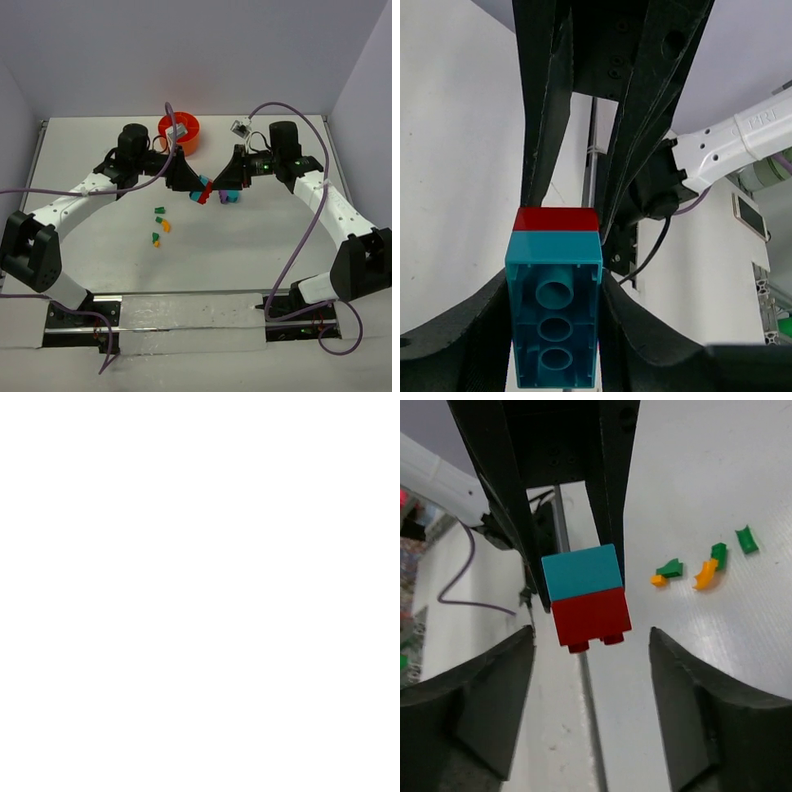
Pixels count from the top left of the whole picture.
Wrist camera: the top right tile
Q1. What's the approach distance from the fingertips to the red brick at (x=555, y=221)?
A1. ~0.8 cm

